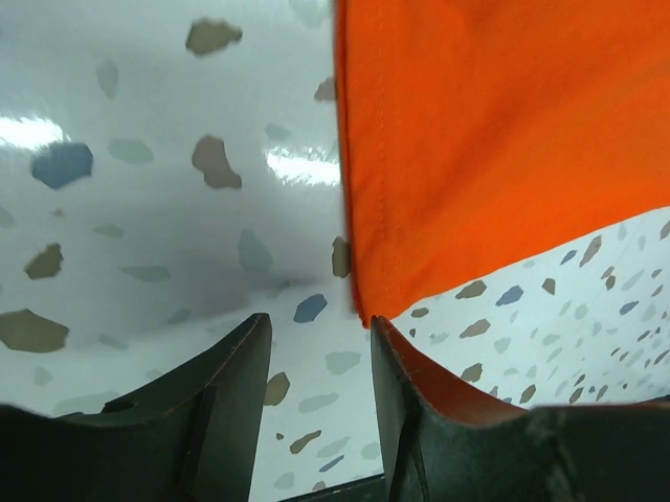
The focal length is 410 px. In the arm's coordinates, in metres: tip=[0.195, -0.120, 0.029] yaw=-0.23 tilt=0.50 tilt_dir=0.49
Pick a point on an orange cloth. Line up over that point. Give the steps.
Orange cloth: pixel (506, 124)
Going straight down, the gripper lands at: (300, 290)
Error right in the picture ~ 0.087 m
Error up in the picture ~ 0.060 m
Picture right, in the arm's axes = (cos(yaw), sin(yaw)) = (cos(-0.23), sin(-0.23)) = (0.974, -0.228)
Picture up, in the arm's axes = (-sin(yaw), cos(yaw)) = (0.228, 0.974)
Move = error right * picture right + error up * picture up = 0.087 * (0.974, -0.228) + 0.060 * (0.228, 0.974) = (0.098, 0.039) m
Target = tip + move = (0.195, -0.120) + (0.098, 0.039) = (0.293, -0.081) m
Distance to move = sqrt(0.098**2 + 0.039**2) = 0.105 m
Lined up already (within 0.02 m)? 0.105 >= 0.02, so no
